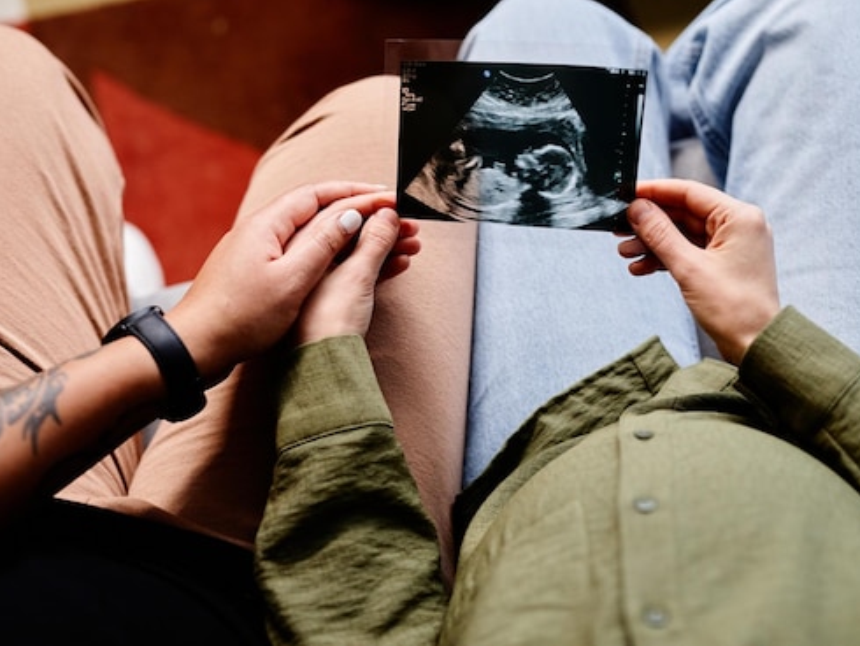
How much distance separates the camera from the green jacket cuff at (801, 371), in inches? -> It's 30.4in away.
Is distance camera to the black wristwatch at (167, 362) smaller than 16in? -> No
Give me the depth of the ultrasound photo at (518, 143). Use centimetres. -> The ultrasound photo at (518, 143) sits about 86.1cm away.
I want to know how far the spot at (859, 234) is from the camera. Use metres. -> That's 0.904m.
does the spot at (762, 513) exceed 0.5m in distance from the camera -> Yes
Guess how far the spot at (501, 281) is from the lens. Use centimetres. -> It's roughly 96.0cm from the lens.
